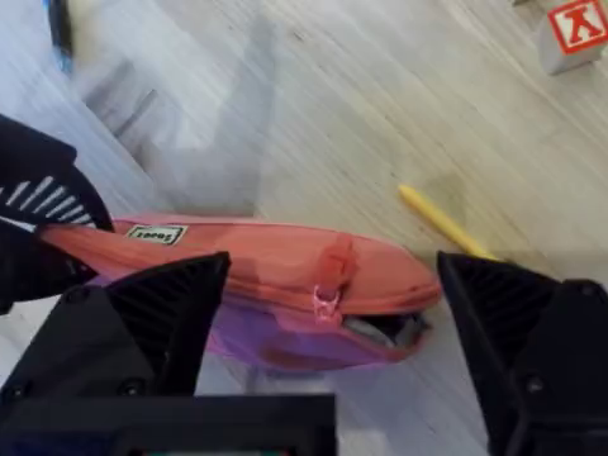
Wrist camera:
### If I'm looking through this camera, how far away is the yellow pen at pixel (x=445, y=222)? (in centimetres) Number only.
29.1

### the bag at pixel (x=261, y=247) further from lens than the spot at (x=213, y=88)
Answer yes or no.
no

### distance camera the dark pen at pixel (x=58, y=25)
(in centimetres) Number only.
36.0

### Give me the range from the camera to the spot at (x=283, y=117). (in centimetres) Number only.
32.6

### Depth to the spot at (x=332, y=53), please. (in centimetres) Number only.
32.3

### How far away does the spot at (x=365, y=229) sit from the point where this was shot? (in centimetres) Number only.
30.7

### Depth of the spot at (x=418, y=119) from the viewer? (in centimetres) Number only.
30.7

